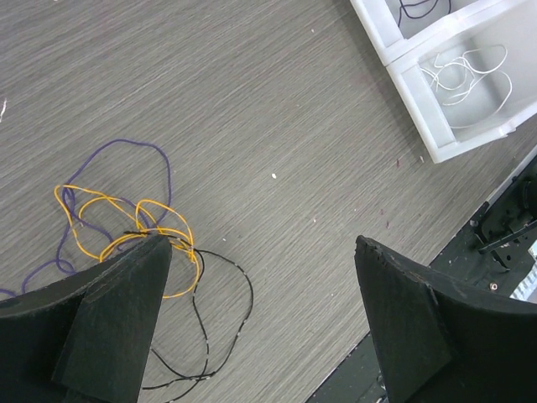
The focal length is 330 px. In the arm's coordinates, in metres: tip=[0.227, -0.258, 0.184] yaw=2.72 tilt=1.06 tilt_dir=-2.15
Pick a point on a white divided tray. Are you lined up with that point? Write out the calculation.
White divided tray: at (500, 27)
Where the gripper would land if it went straight down: (215, 250)
Error right in the image ≈ 0.327 m
Error up in the image ≈ 0.263 m
Image right, in the arm's axes = (cos(yaw), sin(yaw)) = (cos(2.72), sin(2.72)) = (-0.912, 0.409)
Image up, in the arm's axes = (-sin(yaw), cos(yaw)) = (-0.409, -0.912)
Move = error right × image right + error up × image up = 0.327 × (-0.912, 0.409) + 0.263 × (-0.409, -0.912) = (-0.406, -0.106) m
Target = tip + move = (0.227, -0.258) + (-0.406, -0.106) = (-0.179, -0.364) m
Length of the move = √((-0.406)² + (-0.106)²) = 0.420 m
Lined up (within 0.02 m)? 0.420 ≥ 0.02, so no
